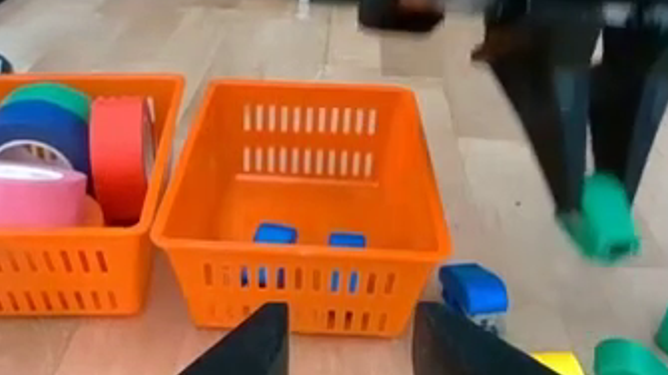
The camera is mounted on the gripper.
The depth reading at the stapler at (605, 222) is 25.0 cm.
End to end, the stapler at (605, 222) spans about 3.7 cm.
